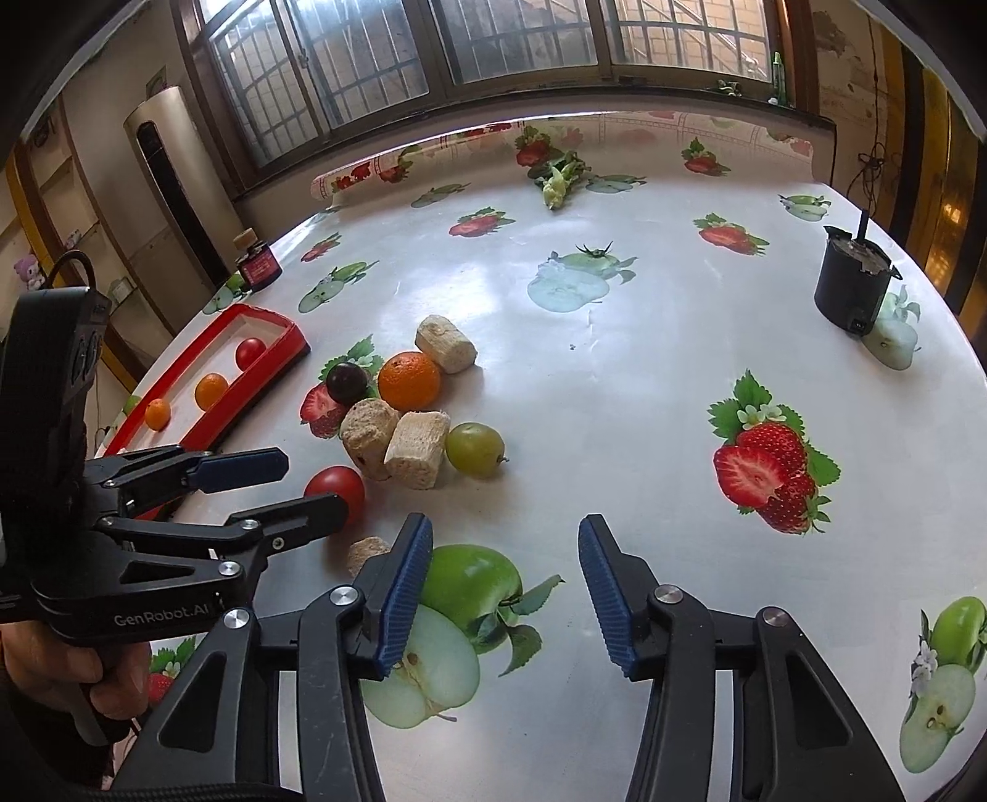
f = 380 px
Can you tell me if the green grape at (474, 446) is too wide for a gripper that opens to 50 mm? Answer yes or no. no
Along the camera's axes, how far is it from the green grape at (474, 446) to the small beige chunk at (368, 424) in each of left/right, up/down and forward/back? left by 56 mm, up by 10 mm, forward by 15 mm
